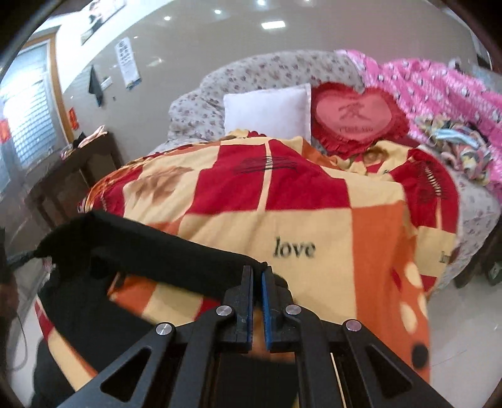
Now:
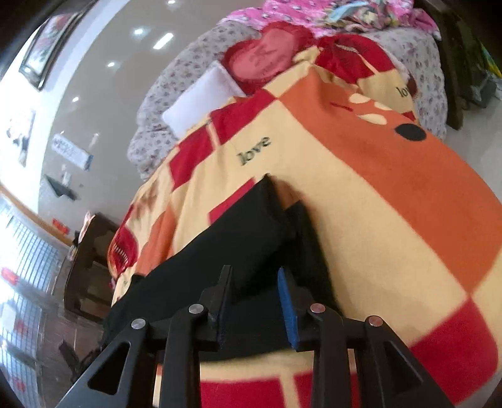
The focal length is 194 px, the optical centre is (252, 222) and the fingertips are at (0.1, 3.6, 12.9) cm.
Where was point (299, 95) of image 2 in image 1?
[371, 223]
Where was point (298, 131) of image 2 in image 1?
[346, 271]
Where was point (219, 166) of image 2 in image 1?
[249, 234]
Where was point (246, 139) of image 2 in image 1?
[293, 227]
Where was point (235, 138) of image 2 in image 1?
[283, 215]
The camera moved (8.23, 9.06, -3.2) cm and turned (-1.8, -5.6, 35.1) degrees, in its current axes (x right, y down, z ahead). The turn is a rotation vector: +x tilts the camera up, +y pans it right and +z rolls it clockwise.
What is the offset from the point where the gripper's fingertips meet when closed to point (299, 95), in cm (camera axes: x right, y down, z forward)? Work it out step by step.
Match in image 1: (371, 223)
Lens distortion: too large to triangulate
Depth by eye ≈ 24.1 cm
Right of the camera ≈ 7.1 cm
Down from the camera ≈ -19.3 cm
Offset = (right, down, depth) − fingertips = (7.1, -19.3, 24.1) − (0.1, 3.6, 12.9) = (7.0, -22.9, 11.2) cm
Between the fingers? no
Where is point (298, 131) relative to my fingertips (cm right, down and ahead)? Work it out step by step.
Match in image 1: (346, 271)
Lens distortion: too large to triangulate
Depth by eye ≈ 22.8 cm
Right of the camera ≈ 6.0 cm
Down from the camera ≈ -11.9 cm
Offset = (right, down, depth) − fingertips = (6.0, -11.9, 22.8) − (0.1, 3.6, 12.9) = (5.9, -15.5, 9.9) cm
Between the fingers? no
